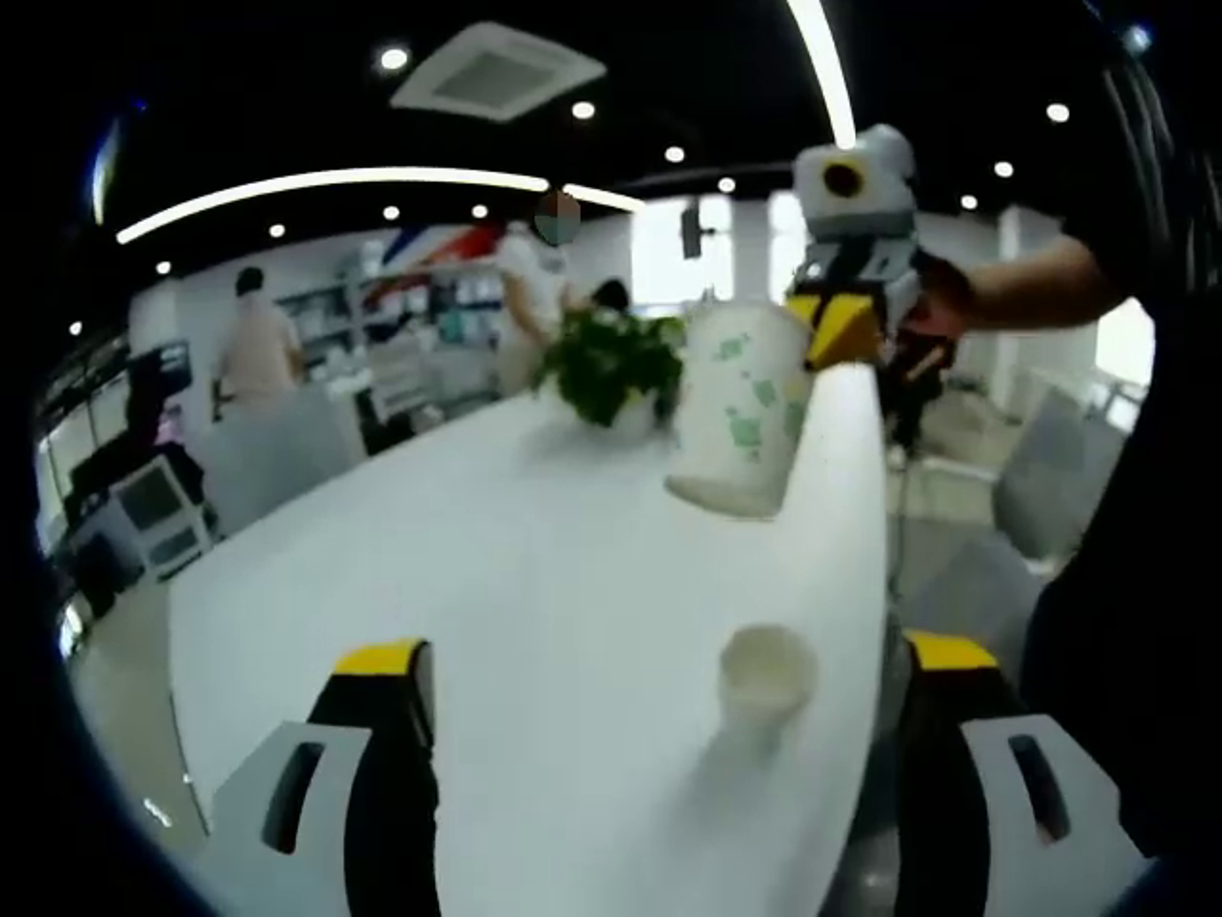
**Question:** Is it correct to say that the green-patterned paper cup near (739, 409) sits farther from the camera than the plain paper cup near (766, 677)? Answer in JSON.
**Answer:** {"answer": "no"}

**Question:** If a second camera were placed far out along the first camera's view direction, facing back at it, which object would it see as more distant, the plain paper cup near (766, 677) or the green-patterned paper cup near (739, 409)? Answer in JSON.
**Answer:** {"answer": "the green-patterned paper cup"}

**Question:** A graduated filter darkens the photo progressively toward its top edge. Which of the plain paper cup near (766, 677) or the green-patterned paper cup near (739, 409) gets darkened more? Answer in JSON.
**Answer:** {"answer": "the green-patterned paper cup"}

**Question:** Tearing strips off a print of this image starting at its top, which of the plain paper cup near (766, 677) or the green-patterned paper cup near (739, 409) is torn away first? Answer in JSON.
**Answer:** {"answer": "the green-patterned paper cup"}

